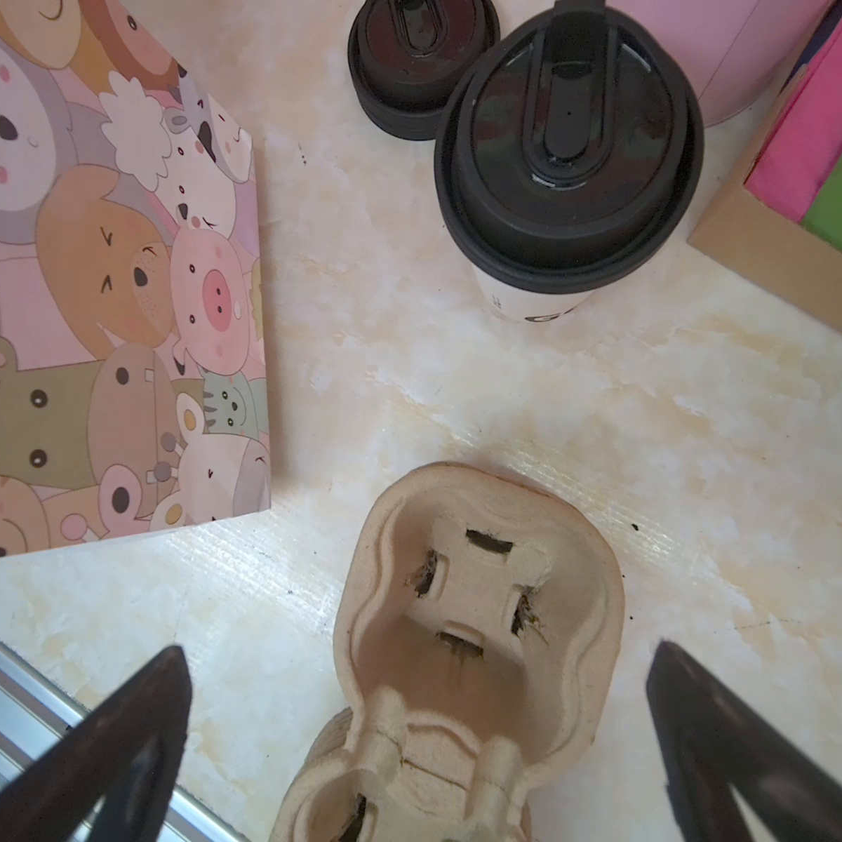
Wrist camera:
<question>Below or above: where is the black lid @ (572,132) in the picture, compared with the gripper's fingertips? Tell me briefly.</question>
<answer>In the picture, the black lid @ (572,132) is above the gripper's fingertips.</answer>
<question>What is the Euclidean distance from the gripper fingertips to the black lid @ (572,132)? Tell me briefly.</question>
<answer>The distance from the fingertips to the black lid @ (572,132) is 15.1 cm.</answer>
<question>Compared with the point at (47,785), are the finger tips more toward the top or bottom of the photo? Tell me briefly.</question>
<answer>The finger tips are nearer the top of the photo than the point at (47,785).</answer>
